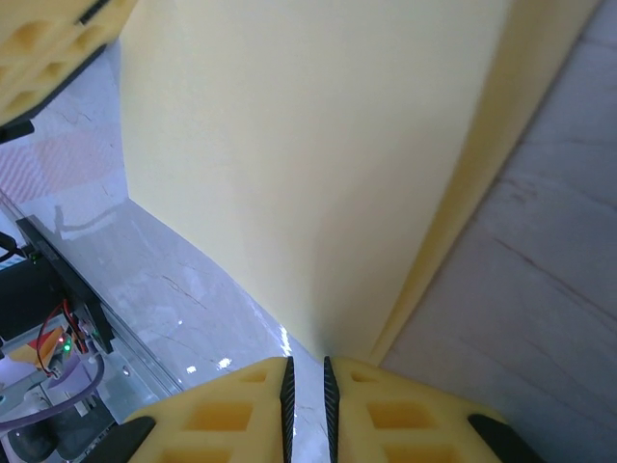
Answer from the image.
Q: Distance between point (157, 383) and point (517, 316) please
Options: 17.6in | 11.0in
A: 11.0in
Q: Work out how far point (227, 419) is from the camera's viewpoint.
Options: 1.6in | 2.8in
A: 2.8in
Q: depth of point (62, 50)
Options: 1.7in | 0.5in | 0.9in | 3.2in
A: 3.2in
